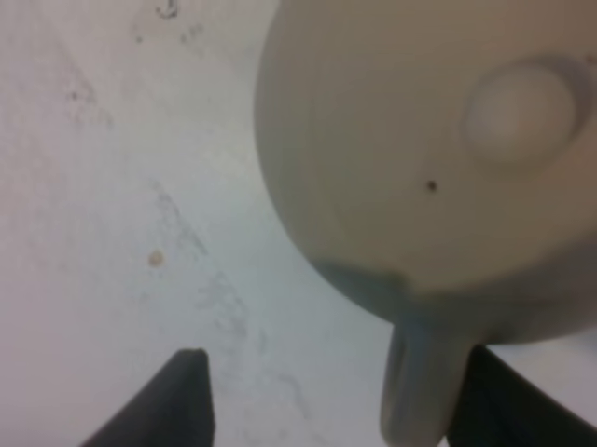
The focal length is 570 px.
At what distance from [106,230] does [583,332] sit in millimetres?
149

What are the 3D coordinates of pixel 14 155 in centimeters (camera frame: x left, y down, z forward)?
(9.6, -2.3, 19.3)

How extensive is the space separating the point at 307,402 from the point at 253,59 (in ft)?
0.36

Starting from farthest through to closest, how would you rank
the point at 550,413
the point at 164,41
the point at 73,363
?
1. the point at 73,363
2. the point at 164,41
3. the point at 550,413

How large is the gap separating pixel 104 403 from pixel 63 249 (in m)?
0.06

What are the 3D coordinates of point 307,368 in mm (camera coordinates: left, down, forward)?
(-2, 47, 186)

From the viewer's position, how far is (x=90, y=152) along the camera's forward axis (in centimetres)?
18.4

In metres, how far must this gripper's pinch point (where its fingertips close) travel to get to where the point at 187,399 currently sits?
0.03

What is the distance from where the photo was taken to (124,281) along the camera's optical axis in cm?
19.5

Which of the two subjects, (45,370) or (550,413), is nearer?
(550,413)

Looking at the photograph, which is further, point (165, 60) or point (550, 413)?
point (165, 60)

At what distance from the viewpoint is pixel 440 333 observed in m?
0.11

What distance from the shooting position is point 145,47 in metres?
0.17

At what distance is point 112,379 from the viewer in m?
0.21

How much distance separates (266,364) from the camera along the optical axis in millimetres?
189

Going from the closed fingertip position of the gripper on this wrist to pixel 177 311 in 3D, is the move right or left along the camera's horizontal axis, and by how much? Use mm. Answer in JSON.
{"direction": "left", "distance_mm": 44}

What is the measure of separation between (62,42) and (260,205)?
0.260ft

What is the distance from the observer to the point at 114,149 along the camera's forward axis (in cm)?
18.2

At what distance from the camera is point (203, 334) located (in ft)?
0.63

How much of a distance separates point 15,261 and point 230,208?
8.7 centimetres

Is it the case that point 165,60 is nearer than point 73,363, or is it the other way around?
point 165,60

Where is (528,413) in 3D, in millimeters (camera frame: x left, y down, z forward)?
(-34, 28, 85)

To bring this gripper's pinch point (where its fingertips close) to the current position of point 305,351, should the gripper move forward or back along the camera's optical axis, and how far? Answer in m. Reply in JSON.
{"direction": "forward", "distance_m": 0.064}

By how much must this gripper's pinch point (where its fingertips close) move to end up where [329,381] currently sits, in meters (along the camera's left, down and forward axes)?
(-0.007, 0.021, 0.065)

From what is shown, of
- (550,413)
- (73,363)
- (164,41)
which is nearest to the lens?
(550,413)

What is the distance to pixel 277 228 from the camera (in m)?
0.17

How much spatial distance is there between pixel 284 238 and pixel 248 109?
1.59 inches
